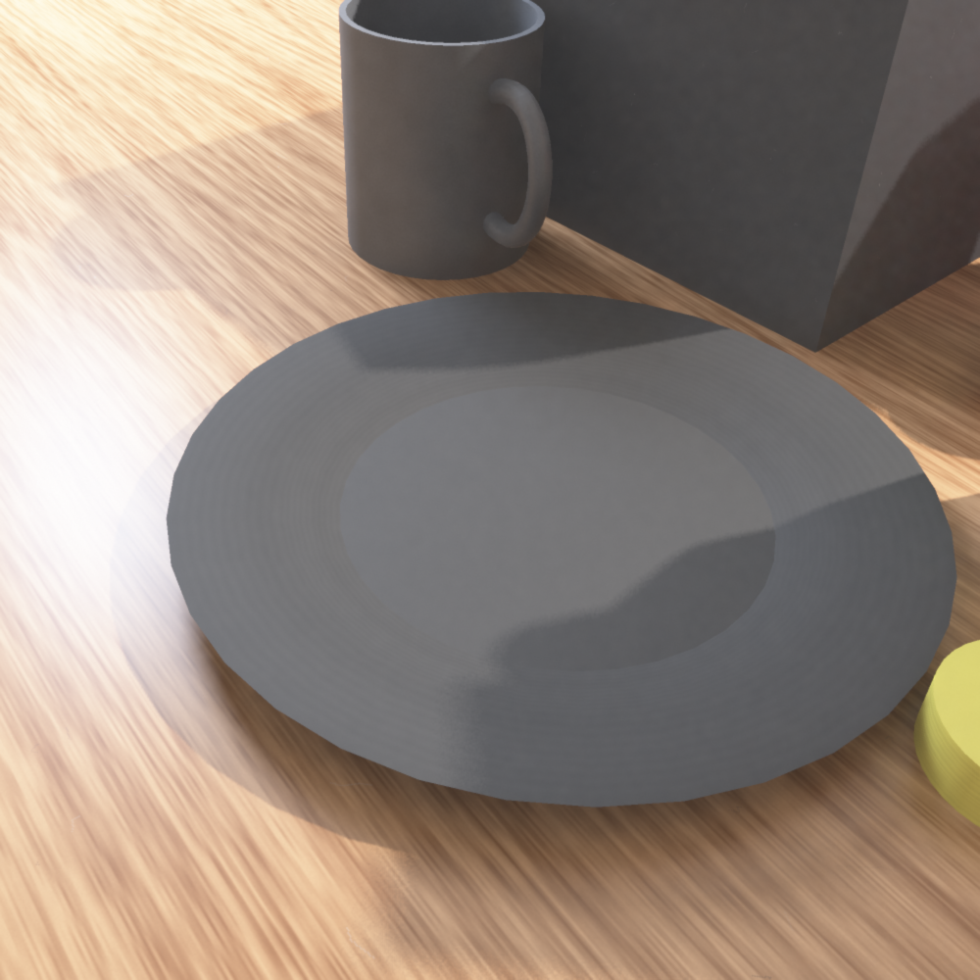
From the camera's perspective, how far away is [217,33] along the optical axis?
758mm

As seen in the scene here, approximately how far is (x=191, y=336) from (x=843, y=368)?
0.269 m

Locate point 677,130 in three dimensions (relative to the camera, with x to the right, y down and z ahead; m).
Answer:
(0.080, -0.153, 0.479)

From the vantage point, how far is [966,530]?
386 millimetres

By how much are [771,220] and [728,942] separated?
11.78 inches

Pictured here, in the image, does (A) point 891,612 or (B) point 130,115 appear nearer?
(A) point 891,612

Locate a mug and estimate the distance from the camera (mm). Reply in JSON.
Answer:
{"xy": [443, 133], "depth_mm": 464}

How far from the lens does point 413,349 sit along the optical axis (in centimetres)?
44.0

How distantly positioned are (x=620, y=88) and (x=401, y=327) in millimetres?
152

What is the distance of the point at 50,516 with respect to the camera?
37.2 cm

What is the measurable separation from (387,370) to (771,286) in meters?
0.170

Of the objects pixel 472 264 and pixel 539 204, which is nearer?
pixel 539 204

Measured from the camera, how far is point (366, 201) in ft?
1.633

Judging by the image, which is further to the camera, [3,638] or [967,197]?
[967,197]

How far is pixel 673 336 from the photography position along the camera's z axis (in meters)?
0.452

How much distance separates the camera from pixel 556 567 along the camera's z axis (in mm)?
357

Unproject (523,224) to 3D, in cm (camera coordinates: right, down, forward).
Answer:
(1.4, -11.1, 46.9)

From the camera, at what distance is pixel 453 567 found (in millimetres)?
355
